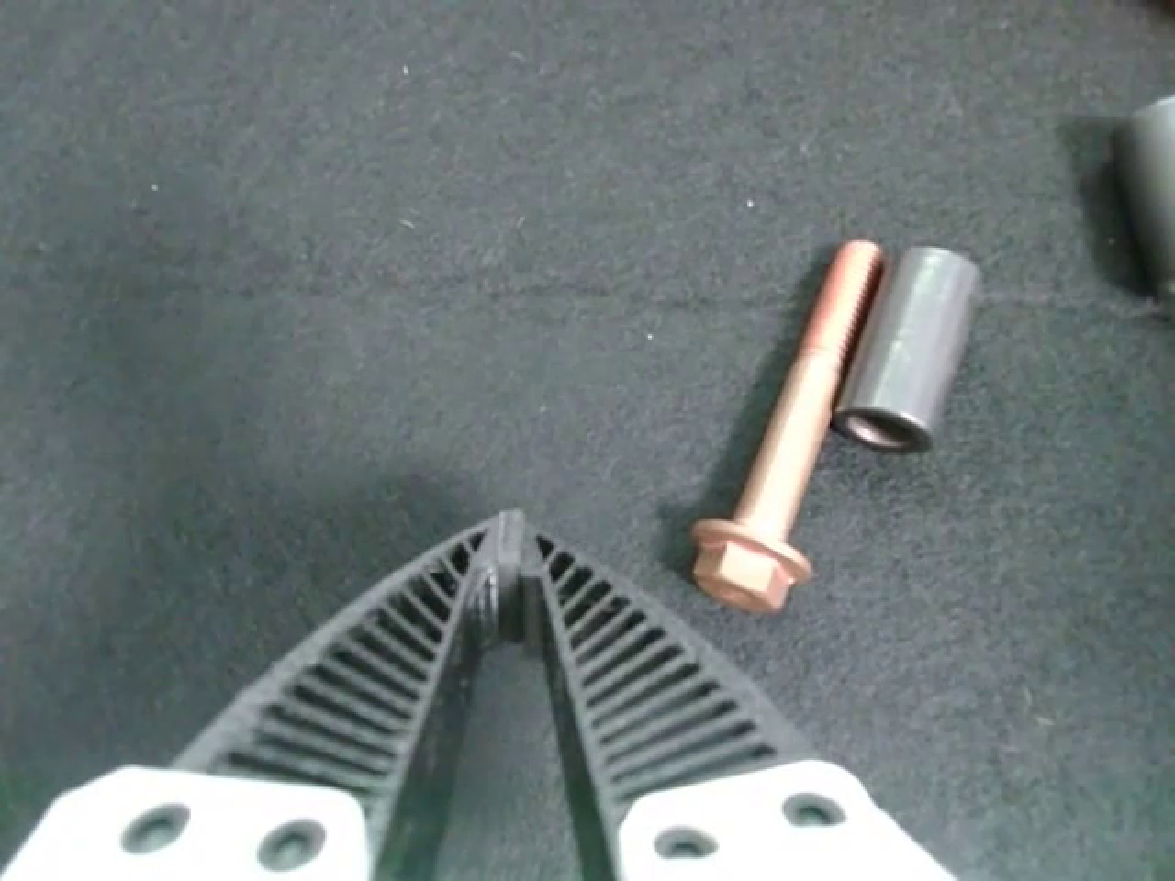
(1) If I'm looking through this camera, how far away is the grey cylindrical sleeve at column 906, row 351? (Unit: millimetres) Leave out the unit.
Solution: 144
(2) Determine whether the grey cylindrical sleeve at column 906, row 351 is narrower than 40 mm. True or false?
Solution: true
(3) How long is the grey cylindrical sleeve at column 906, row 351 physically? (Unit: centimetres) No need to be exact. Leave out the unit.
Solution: 4
